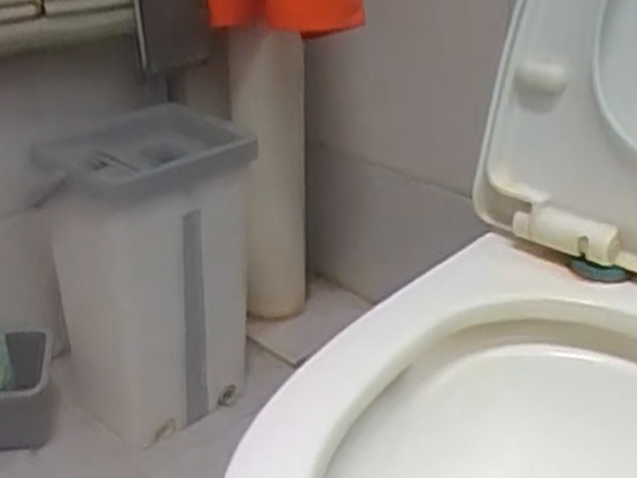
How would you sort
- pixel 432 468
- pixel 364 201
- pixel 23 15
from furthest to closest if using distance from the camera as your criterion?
pixel 364 201 → pixel 23 15 → pixel 432 468

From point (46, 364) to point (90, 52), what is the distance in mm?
391

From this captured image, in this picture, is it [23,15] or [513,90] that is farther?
[23,15]

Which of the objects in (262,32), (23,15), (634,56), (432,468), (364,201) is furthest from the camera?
(364,201)

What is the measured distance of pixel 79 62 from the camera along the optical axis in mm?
1063

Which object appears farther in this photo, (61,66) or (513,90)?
(61,66)

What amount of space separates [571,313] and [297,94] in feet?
2.241

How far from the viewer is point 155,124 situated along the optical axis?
3.456ft

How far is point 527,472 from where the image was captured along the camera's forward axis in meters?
0.745

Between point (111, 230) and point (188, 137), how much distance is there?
0.491ft

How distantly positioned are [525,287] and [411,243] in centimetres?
76.5

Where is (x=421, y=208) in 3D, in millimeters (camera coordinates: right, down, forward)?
(164, -48, 1388)

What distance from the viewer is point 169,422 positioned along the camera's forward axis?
44.80 inches

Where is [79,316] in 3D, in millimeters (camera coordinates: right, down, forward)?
(-304, 99, 1111)

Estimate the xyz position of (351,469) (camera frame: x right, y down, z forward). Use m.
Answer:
(0.025, 0.170, 0.646)

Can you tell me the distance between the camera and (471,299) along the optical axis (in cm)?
73.1

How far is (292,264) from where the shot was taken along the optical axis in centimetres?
134.2

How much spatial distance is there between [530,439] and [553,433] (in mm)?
20

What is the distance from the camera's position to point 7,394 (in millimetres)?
1020

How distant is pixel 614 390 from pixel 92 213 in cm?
57.6

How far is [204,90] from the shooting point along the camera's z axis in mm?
1301

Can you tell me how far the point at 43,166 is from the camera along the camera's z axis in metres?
0.987
